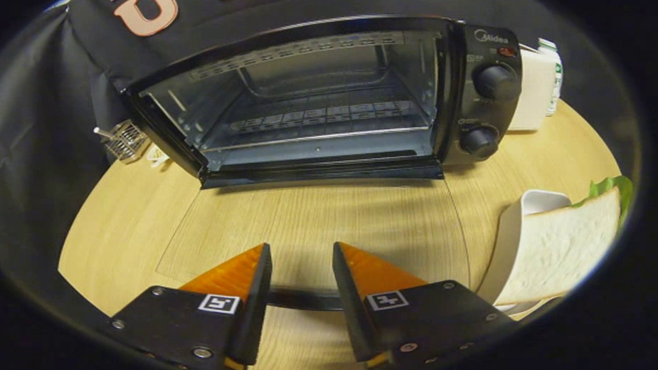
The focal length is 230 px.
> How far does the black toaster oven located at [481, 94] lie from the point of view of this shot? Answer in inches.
I'd estimate 5.4 in.
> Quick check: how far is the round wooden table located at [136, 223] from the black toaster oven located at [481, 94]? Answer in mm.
Looks like 493 mm.
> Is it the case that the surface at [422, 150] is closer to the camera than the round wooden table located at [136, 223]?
Yes.
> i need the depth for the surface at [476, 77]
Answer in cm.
It's 12.6 cm away.
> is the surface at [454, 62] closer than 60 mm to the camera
No.
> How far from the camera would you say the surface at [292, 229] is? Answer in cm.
The depth is 23.8 cm.
